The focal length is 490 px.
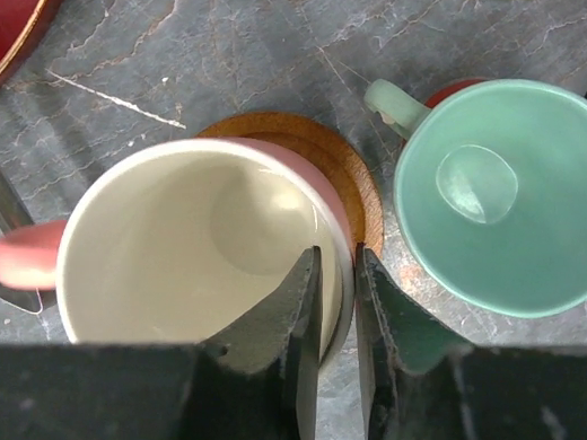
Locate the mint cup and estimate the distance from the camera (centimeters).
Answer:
(523, 195), 22.7 centimeters

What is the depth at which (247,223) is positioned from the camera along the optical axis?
0.210m

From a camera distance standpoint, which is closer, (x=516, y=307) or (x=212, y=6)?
(x=516, y=307)

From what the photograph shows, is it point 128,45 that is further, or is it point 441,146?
point 128,45

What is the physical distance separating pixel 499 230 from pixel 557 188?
3.5cm

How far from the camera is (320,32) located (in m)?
0.225

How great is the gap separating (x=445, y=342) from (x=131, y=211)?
0.107 meters

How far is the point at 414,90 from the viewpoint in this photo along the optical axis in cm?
22.7

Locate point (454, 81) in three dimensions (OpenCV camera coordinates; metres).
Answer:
(0.077, -0.066, 0.224)

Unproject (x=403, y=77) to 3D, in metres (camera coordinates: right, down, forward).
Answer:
(0.053, -0.068, 0.227)

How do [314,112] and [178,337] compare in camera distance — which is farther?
[314,112]

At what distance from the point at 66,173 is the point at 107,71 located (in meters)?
0.054

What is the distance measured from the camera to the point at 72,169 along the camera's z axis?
0.249 meters

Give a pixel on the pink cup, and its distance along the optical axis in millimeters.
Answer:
(194, 236), 195 millimeters

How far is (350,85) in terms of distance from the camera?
22.9cm

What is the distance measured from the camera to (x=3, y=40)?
23.3 centimetres

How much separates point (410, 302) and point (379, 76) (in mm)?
156

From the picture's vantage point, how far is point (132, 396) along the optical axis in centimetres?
3.4

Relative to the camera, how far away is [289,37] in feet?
0.745
